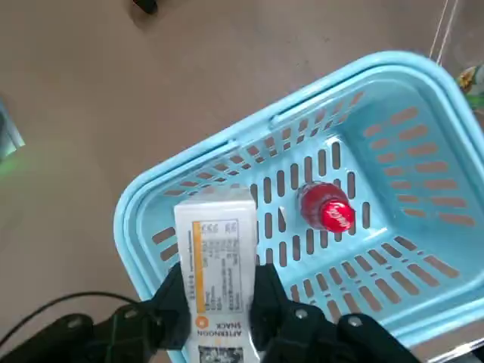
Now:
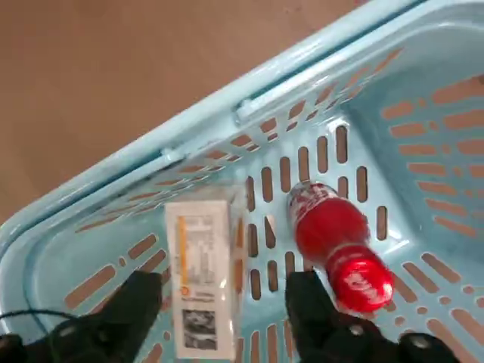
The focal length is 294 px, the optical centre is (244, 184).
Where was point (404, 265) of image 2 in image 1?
[382, 245]
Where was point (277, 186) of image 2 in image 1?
[288, 185]
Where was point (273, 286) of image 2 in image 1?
[283, 262]
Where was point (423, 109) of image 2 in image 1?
[386, 129]
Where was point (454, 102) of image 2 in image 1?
[400, 123]
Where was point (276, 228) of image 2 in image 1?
[286, 217]
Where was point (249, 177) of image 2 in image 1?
[266, 178]
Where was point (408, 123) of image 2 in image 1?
[379, 139]
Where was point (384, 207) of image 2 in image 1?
[367, 203]
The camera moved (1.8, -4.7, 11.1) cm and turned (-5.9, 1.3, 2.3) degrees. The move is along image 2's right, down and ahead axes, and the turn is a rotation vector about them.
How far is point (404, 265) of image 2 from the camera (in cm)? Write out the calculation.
Same point in image 1: (382, 245)
Lens distortion: small
Corrected for the turn = (382, 245) rotated by (5.9, -1.3, -2.3) degrees = (374, 208)
Disparity in y = 208 - 265 = -57 px
Pixels from centre = 208 - 184 = 24 px
Depth = (focal length * move down - pixels from centre * move ahead) / disparity = (294 * (-4.7) - 24 * 11.1) / (-57) = (-1381.8 - 266.4) / (-57) = -1648.2 / (-57) = 28.9 cm
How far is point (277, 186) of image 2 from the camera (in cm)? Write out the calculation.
Same point in image 1: (288, 185)
Lens distortion: small
Corrected for the turn = (288, 185) rotated by (5.9, -1.3, -2.3) degrees = (281, 153)
Disparity in y = 153 - 186 = -33 px
Pixels from centre = 153 - 184 = -31 px
Depth = (focal length * move down - pixels from centre * move ahead) / disparity = (294 * (-4.7) - (-31) * 11.1) / (-33) = (-1381.8 - (-344.1)) / (-33) = -1037.7 / (-33) = 31.4 cm
